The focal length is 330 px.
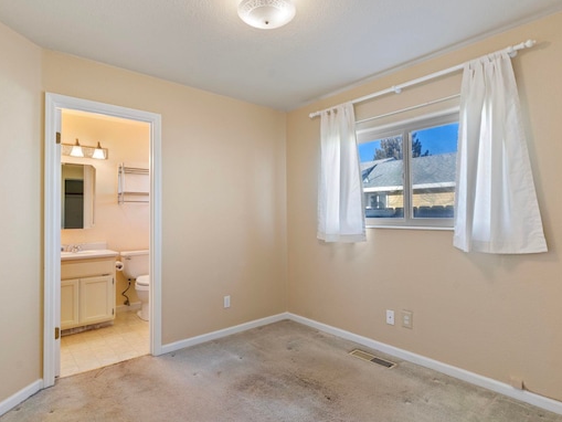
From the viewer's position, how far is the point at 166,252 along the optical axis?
2.88 meters

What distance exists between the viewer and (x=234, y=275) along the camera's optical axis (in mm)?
3392

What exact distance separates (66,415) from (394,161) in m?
2.97

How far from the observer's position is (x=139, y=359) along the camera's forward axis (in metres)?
2.70

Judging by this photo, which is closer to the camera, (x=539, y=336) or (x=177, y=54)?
(x=539, y=336)

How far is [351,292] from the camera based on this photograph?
314 cm

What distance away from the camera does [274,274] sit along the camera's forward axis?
3748 millimetres

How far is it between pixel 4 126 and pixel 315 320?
308 cm

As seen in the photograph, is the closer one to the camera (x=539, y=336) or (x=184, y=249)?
(x=539, y=336)

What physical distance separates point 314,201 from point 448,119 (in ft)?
4.86

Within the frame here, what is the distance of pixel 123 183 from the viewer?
410 centimetres

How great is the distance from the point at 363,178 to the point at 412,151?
0.51m

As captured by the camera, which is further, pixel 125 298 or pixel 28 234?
pixel 125 298

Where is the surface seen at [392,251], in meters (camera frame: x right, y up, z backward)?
(0.94, -0.34, -2.82)

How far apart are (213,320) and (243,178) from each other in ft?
4.84

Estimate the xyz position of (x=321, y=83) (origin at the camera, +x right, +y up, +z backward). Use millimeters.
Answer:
(370, 1162, -3041)

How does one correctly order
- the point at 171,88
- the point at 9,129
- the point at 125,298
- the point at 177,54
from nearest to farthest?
1. the point at 9,129
2. the point at 177,54
3. the point at 171,88
4. the point at 125,298

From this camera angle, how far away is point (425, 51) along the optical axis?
247 cm

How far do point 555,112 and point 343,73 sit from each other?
1.48 m

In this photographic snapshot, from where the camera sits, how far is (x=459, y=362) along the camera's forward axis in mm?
2412

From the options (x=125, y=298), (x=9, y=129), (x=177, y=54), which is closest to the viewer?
(x=9, y=129)

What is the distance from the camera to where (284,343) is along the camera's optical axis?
3.08 m

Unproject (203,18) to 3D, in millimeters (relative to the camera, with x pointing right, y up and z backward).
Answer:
(-467, 1158, -1991)
